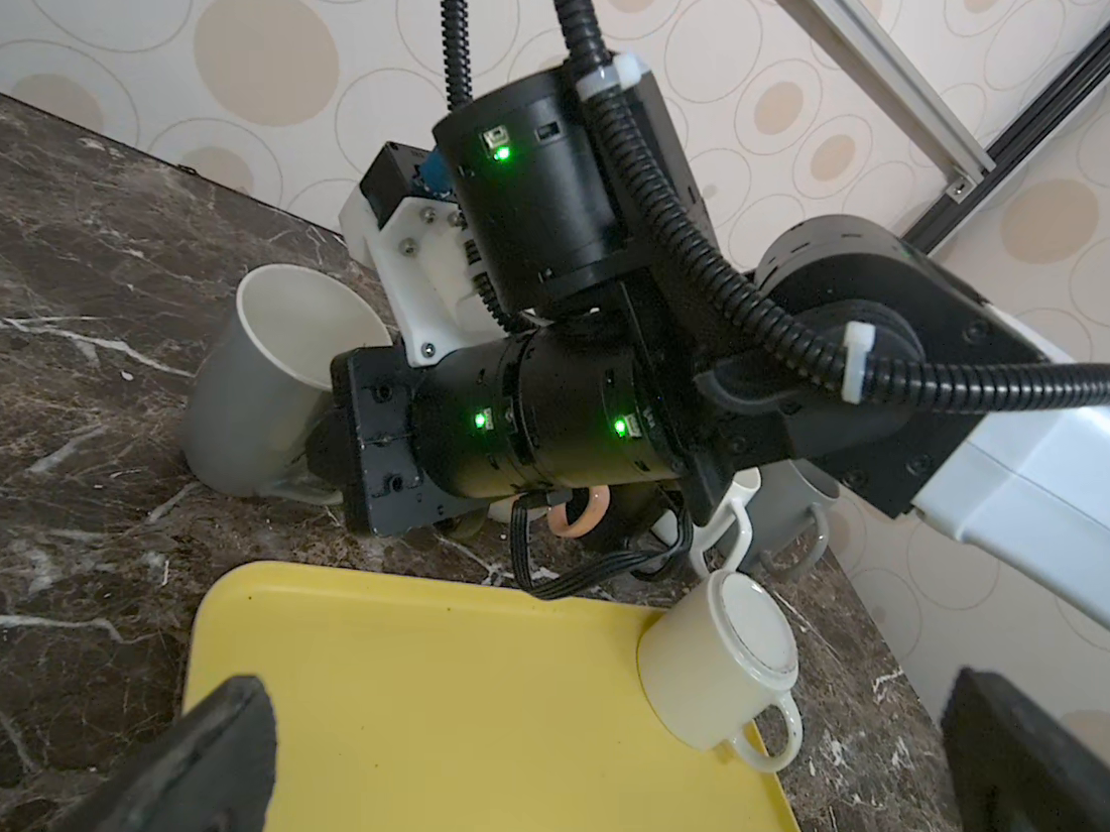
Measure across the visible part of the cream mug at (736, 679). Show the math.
True size: about 10.2 cm
Edge pixels: (673, 735), (790, 632)
Apparent size = sqrt((790 - 673)^2 + (735 - 632)^2) = 156 px
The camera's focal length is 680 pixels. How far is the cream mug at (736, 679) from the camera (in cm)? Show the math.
Distance = focal length * true size / apparent size = 680 * 10.2 / 156 = 44.5 cm
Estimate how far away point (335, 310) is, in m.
0.379
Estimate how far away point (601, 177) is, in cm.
19.6
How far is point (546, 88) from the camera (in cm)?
19.0
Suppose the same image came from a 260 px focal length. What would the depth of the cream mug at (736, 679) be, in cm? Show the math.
Distance = focal length * true size / apparent size = 260 * 10.2 / 156 = 17.0 cm
